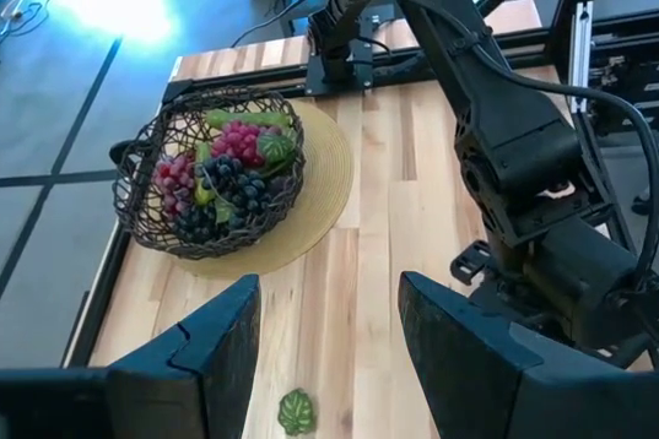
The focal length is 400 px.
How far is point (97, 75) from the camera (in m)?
2.630
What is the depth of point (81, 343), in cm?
60.7
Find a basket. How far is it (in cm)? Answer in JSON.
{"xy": [181, 131], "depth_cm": 72.0}
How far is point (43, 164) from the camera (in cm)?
227.7
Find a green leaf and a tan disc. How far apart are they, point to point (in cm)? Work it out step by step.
Green leaf: pixel (295, 415), depth ~ 47.9 cm
Tan disc: pixel (297, 232), depth ~ 62.2 cm
Difference across the image ~ 21.8 cm
Depth difference = 62.2 - 47.9 = 14.3 cm
Straight-line distance = sqrt(difference across the image**2 + depth difference**2) = sqrt(21.8**2 + 14.3**2) = 26.1 cm
